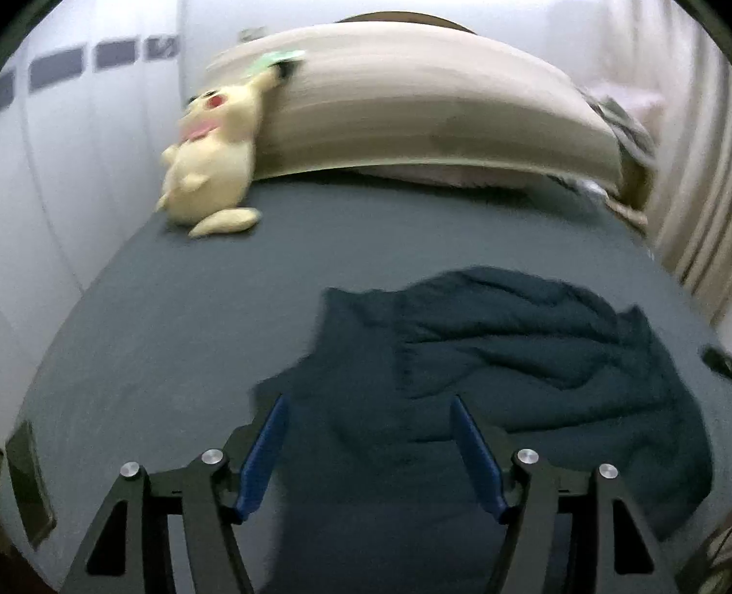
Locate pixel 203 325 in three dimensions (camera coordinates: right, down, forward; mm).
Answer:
(-178, 28, 293)

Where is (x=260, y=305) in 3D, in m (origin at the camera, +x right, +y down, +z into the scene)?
(-0.118, 0.009, 0.323)

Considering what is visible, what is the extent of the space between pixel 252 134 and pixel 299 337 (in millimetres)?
458

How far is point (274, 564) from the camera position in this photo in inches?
5.29

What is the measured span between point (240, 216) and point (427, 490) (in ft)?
1.46

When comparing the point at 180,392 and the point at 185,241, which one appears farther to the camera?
the point at 185,241

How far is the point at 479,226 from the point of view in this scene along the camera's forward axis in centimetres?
56.3

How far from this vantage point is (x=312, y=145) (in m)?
0.61

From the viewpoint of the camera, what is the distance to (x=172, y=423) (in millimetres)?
204

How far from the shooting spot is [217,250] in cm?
40.5

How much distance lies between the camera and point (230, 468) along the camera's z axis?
6.8 cm

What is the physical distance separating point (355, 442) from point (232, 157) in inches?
19.08

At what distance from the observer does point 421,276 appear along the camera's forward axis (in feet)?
1.29

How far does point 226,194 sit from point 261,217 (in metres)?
0.08

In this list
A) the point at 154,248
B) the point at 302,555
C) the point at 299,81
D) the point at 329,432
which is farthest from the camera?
the point at 299,81

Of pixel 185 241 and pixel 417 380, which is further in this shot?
pixel 185 241

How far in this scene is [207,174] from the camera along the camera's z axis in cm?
41.7

